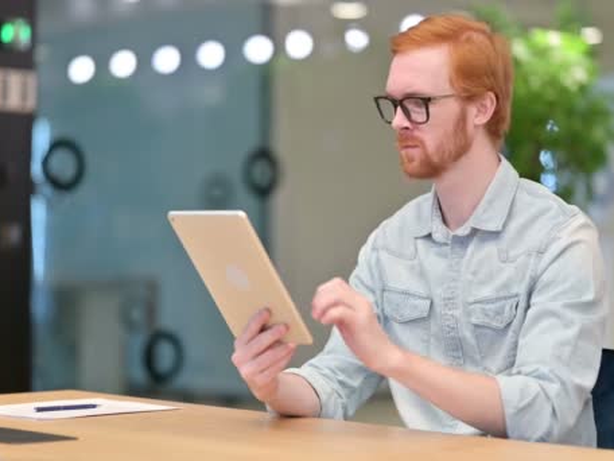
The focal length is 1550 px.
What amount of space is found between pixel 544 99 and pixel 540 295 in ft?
17.5

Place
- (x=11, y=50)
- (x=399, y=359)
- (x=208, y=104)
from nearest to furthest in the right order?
1. (x=399, y=359)
2. (x=11, y=50)
3. (x=208, y=104)

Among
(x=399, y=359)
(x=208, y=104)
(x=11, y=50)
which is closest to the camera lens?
(x=399, y=359)

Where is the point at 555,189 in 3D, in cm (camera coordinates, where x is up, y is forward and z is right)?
(21, 777, 125)

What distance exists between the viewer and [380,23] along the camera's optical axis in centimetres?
709

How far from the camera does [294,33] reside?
676cm

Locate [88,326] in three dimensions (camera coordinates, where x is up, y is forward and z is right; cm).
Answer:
(-37, 594, -84)

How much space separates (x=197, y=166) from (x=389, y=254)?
374 cm

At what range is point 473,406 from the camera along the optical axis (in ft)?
7.59

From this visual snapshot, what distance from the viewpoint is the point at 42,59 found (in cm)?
569

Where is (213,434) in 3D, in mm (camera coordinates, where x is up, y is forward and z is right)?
(-293, 2216, -134)

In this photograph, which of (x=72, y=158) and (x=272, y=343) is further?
(x=72, y=158)

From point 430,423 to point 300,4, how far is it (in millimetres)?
4355

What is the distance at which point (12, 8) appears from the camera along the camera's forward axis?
5.44 m

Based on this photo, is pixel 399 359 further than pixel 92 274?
No

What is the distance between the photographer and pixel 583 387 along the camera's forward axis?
7.74 feet

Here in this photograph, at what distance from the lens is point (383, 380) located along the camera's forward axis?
2.85m

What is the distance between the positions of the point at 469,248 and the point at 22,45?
321cm

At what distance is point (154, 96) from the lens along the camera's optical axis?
20.5 ft

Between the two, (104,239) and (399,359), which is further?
(104,239)

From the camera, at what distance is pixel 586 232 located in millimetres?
2477

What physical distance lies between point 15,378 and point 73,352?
0.43 metres

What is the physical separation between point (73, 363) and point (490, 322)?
3.55 m
